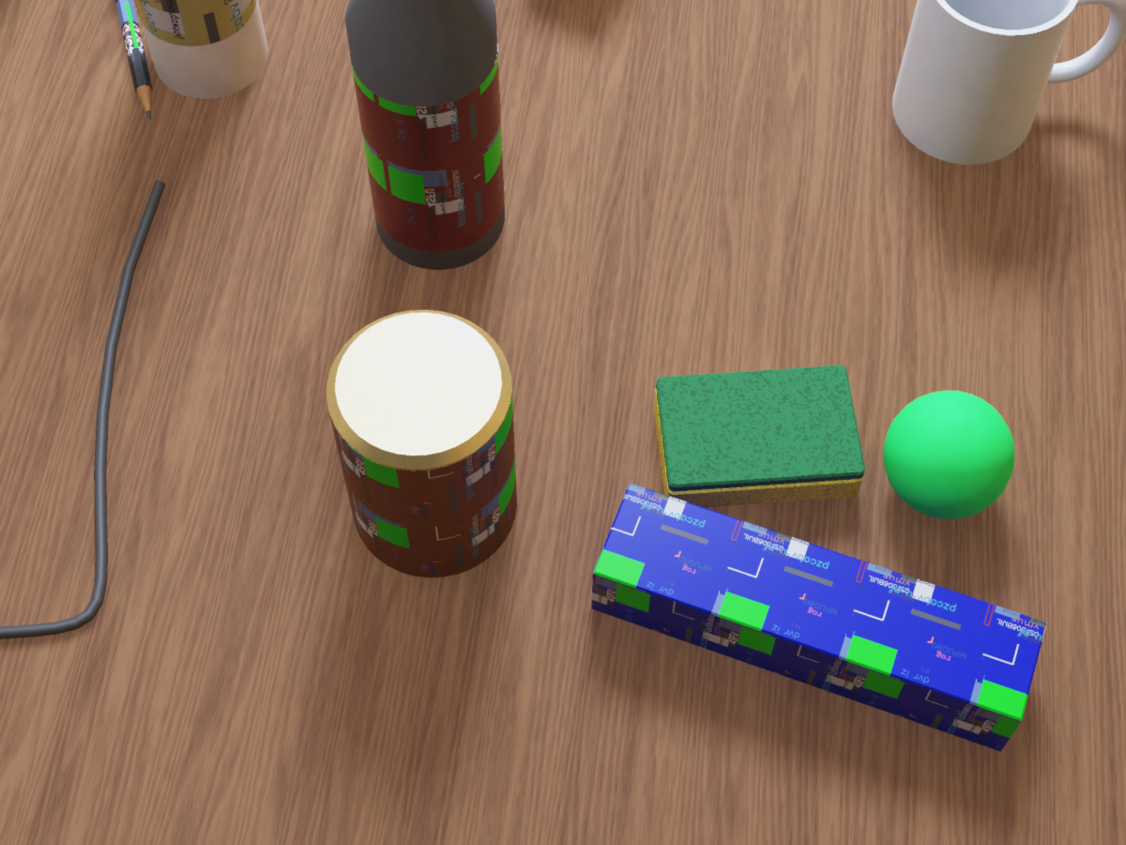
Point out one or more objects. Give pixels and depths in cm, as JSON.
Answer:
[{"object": "can", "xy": [426, 441], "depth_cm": 67.6}, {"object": "mug", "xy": [987, 71], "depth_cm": 82.1}]

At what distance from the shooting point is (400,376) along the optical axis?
69.0cm

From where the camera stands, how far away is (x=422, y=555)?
74.3 centimetres

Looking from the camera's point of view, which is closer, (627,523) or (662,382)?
(627,523)

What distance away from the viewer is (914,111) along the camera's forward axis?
871 mm

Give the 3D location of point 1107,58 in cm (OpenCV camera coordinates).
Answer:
(27.3, -18.2, 86.8)

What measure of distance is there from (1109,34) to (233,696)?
0.527 metres

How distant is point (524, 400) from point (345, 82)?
215 millimetres

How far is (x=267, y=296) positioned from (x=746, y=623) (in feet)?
0.953

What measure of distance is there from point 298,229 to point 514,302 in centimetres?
11.6

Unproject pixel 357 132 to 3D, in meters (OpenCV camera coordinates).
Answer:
(-0.106, -0.149, 0.891)

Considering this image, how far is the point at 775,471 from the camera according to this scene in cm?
76.6

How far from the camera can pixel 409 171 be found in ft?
2.567

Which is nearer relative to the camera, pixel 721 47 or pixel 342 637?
pixel 342 637

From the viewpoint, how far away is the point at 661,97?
903 millimetres

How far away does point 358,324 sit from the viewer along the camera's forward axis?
83.3cm

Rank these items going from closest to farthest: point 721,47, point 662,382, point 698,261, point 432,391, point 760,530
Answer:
1. point 432,391
2. point 760,530
3. point 662,382
4. point 698,261
5. point 721,47

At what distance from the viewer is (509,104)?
35.43 inches
